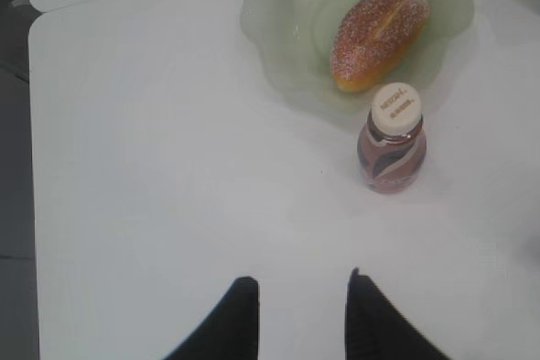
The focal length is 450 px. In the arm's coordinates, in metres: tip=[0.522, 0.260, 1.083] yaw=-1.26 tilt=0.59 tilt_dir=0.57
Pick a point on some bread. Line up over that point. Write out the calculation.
Bread: pixel (377, 33)
Going straight down, the gripper lands at: (351, 290)
Gap right in the picture ≈ 0.029 m
Gap up in the picture ≈ 0.228 m
Picture right, in the arm's axes = (cos(yaw), sin(yaw)) = (cos(-1.26), sin(-1.26)) = (0.306, -0.952)
Picture up, in the arm's axes = (-sin(yaw), cos(yaw)) = (0.952, 0.306)
Move = gap right × picture right + gap up × picture up = 0.029 × (0.306, -0.952) + 0.228 × (0.952, 0.306) = (0.226, 0.042) m
Target = tip + move = (0.522, 0.260) + (0.226, 0.042) = (0.748, 0.302) m
Distance to move = √(0.226² + 0.042²) = 0.230 m
Lined up to begin with (within 0.02 m)? 0.230 ≥ 0.02, so no
